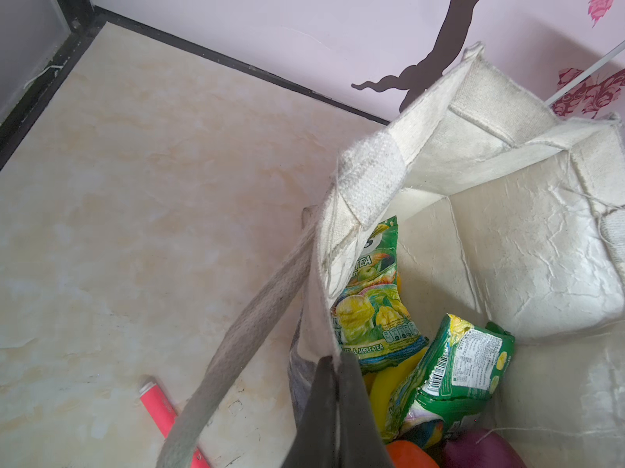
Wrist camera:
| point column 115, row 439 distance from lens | 26 cm |
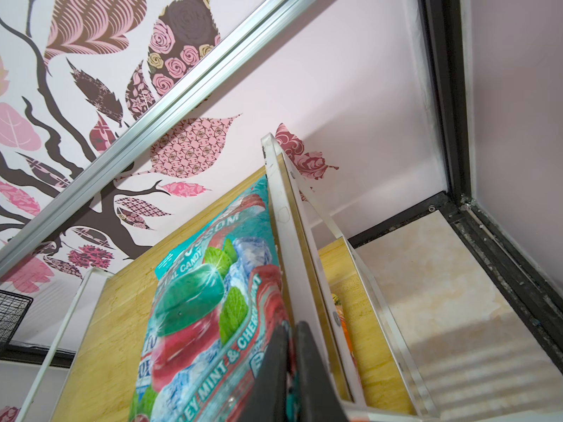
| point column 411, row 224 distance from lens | 47 cm |
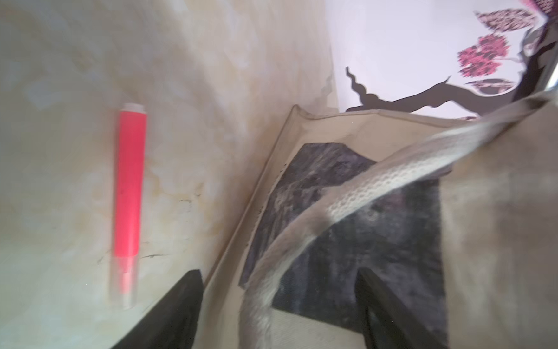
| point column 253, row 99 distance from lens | 27 cm |
